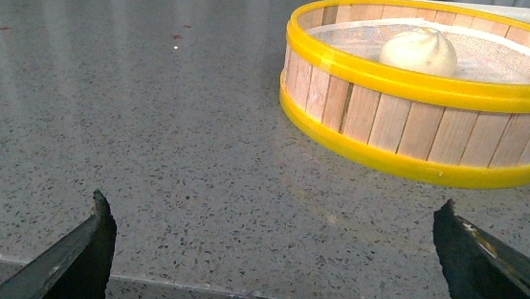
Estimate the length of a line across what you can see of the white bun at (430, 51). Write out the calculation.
True span ≈ 5.4 cm
Opposite edges: (385, 43), (457, 57)
Span in the image = √((457 − 385)² + (57 − 43)²) = 73 px
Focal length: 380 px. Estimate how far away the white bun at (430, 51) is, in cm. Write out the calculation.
Distance from the camera = focal length × true span ÷ span in the image = 380 × 5.4 ÷ 73 = 28.1 cm
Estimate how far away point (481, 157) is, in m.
0.22
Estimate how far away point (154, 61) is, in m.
0.39
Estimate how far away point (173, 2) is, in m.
0.64
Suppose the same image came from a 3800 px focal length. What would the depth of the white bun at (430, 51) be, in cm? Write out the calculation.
Distance from the camera = focal length × true span ÷ span in the image = 3800 × 5.4 ÷ 73 = 281.1 cm
